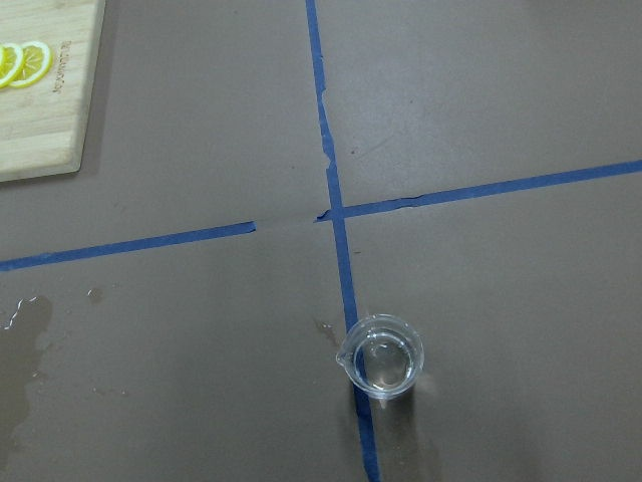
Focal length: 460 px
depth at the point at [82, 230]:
42cm
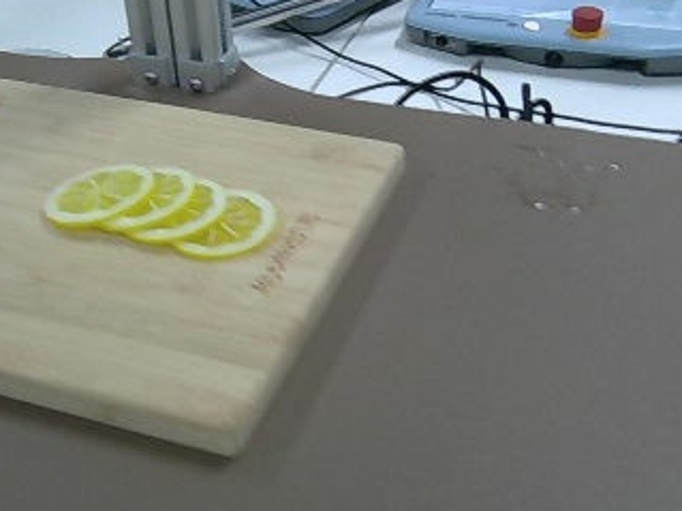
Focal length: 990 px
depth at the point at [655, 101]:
86cm
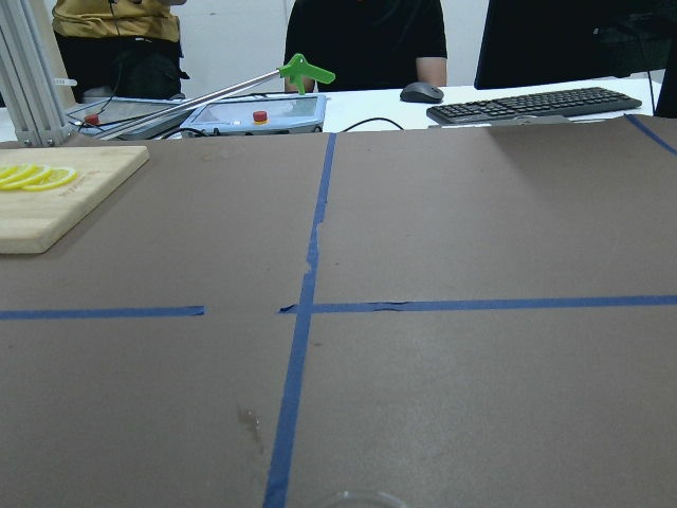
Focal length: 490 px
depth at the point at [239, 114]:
106cm
